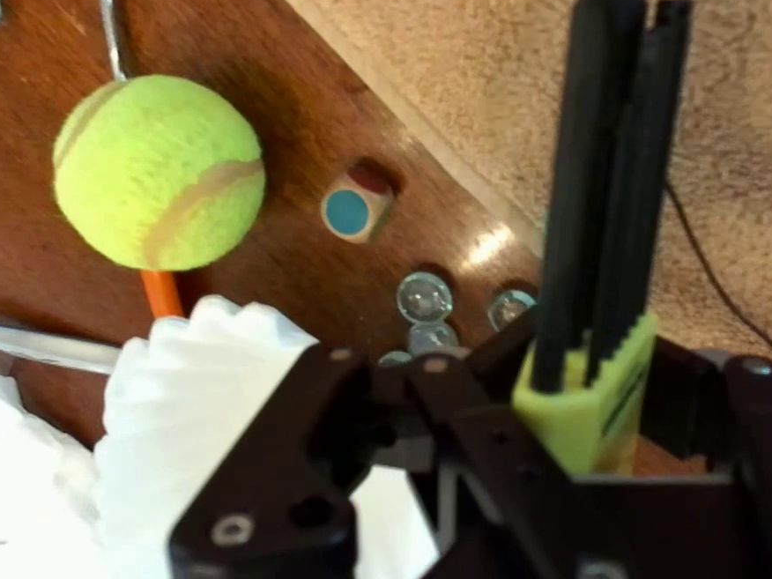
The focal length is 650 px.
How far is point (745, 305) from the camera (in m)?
0.206
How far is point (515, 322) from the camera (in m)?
0.147
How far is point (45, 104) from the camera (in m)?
0.256
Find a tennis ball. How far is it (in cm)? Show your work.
Pixel: (159, 174)
Edges: (159, 76), (159, 270)
Span in the image = 270 − 76 = 194 px
Real span ≈ 6.1 cm
Depth = focal length × real span / span in the image = 650 × 6.1 / 194 = 20.4 cm
